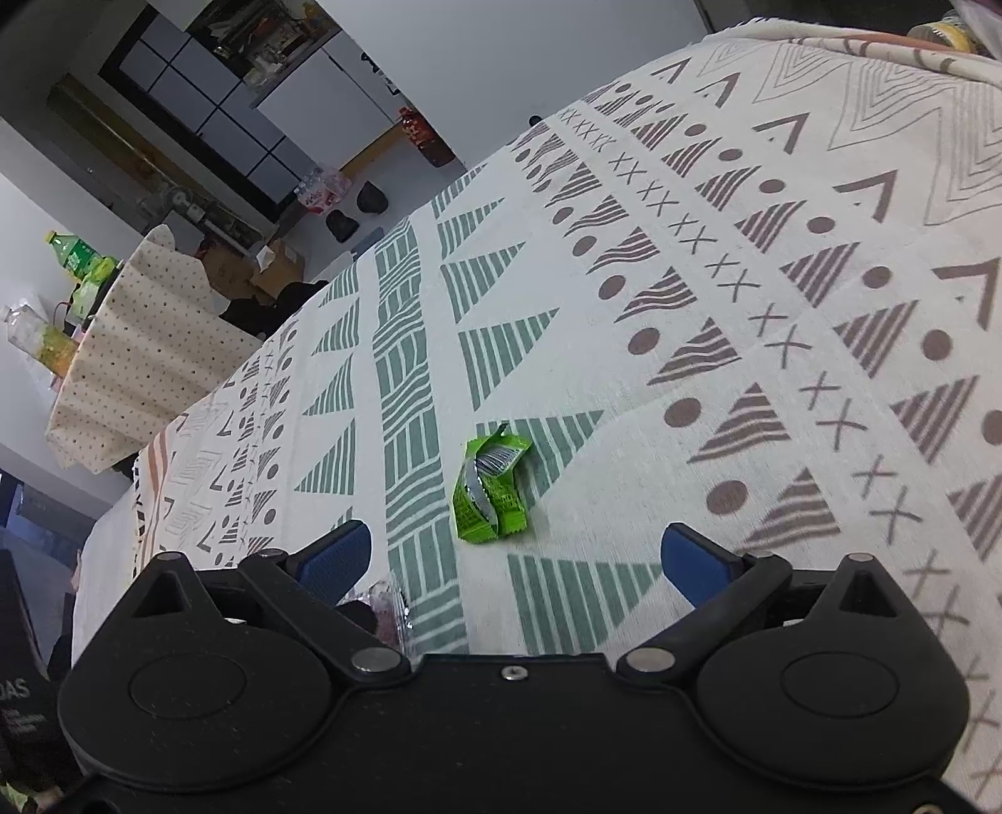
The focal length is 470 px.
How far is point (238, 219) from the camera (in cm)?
262.1
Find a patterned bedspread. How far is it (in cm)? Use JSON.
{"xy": [725, 283], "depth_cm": 21.9}
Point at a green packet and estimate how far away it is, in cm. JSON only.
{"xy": [488, 507], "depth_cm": 21.0}
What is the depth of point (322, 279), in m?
1.666
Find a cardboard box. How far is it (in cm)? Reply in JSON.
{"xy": [280, 264], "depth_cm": 178.1}
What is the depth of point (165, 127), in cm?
199.1
